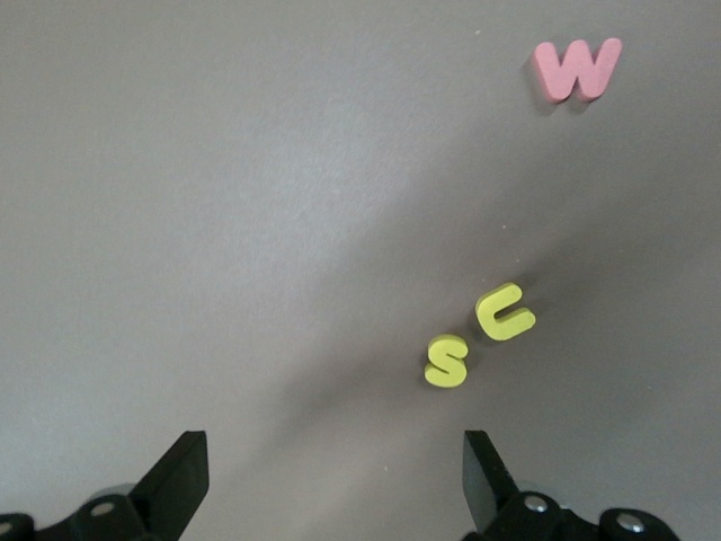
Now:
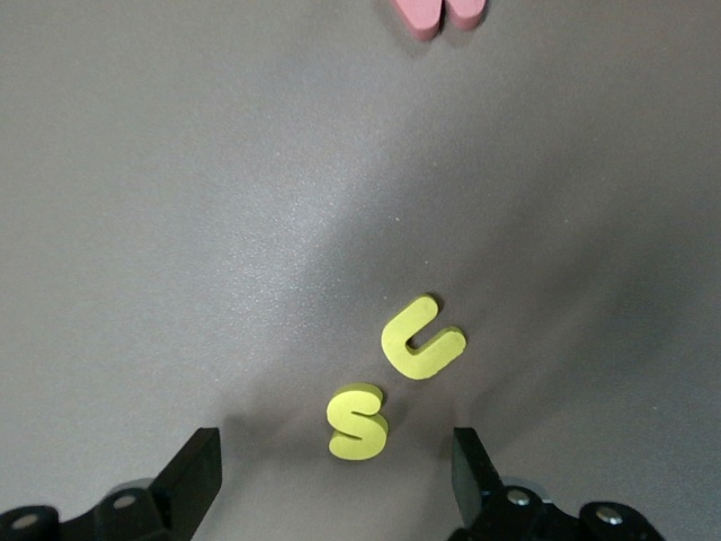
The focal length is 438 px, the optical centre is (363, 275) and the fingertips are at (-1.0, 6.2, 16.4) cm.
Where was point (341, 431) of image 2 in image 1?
[436, 365]
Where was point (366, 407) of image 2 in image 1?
[457, 352]
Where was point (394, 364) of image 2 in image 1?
[483, 326]
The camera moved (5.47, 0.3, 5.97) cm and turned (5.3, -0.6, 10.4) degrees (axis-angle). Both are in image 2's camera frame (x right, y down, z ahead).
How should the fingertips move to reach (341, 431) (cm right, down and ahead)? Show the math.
In image 1: (436, 365)
Lens distortion: small
Corrected for the turn = (436, 365) rotated by (-5.3, 0.6, -10.4) degrees = (462, 393)
Shift in x = 462 − 341 = 121 px
Pixels from centre = 462 − 363 = 99 px
Depth = (focal length × move right − pixels from centre × move ahead) / shift = (438 × 5.47 − 99 × 5.97) / 121 = (2395.86 − 591.03) / 121 = 1804.83 / 121 = 14.9 cm
Right of the camera = (x − centre x) × depth / focal length = (341 − 363) × 14.9 / 438 = -0.7 cm
Down from the camera = (y − centre y) × depth / focal length = (431 − 275) × 14.9 / 438 = 5.3 cm
Offset = (right, down, depth) − fingertips = (-0.7, 5.3, 14.9) − (-1.0, 6.2, 16.4) = (0.3, -0.9, -1.5) cm
Between the fingers? yes
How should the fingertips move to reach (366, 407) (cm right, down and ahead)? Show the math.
In image 1: (457, 352)
Lens distortion: small
Corrected for the turn = (457, 352) rotated by (-5.3, 0.6, -10.4) degrees = (480, 375)
Shift in x = 480 − 366 = 114 px
Pixels from centre = 480 − 363 = 117 px
Depth = (focal length × move right − pixels from centre × move ahead) / shift = (438 × 5.47 − 117 × 5.97) / 114 = (2395.86 − 698.49) / 114 = 1697.37 / 114 = 14.9 cm
Right of the camera = (x − centre x) × depth / focal length = (366 − 363) × 14.9 / 438 = 0.1 cm
Down from the camera = (y − centre y) × depth / focal length = (407 − 275) × 14.9 / 438 = 4.5 cm
Offset = (right, down, depth) − fingertips = (0.1, 4.5, 14.9) − (-1.0, 6.2, 16.4) = (1.1, -1.7, -1.5) cm
Between the fingers? no
